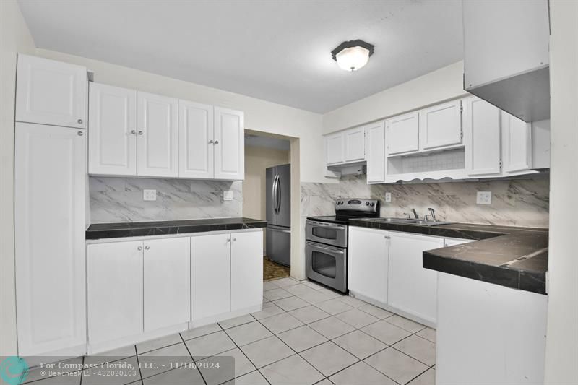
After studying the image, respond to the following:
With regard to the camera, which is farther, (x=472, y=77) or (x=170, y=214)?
(x=170, y=214)

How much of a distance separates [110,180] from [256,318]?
2.00 meters

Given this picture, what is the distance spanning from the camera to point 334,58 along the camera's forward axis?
2523 millimetres

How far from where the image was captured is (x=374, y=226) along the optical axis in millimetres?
3002

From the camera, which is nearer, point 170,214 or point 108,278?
point 108,278

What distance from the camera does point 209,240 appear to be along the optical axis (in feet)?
8.40

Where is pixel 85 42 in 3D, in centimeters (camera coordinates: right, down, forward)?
(-174, -128, 231)

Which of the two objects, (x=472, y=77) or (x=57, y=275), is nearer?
(x=472, y=77)

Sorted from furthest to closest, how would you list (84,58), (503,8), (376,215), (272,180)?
(272,180), (376,215), (84,58), (503,8)

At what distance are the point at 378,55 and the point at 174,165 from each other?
2218mm

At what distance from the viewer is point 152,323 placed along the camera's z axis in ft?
7.45

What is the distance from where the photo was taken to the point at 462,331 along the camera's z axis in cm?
95

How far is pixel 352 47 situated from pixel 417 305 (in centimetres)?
243

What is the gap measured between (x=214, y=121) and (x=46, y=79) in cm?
134

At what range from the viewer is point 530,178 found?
2.43 metres

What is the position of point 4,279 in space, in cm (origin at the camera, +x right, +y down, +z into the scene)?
(-173, 53, 163)

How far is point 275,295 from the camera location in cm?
332

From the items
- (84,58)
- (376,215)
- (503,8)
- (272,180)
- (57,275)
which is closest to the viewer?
(503,8)

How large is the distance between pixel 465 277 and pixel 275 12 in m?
1.99

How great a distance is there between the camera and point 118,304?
7.02ft

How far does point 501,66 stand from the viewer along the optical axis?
37.7 inches

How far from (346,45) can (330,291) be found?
2.82 m

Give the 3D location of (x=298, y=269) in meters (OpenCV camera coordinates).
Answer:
(0.15, 1.14, 4.01)
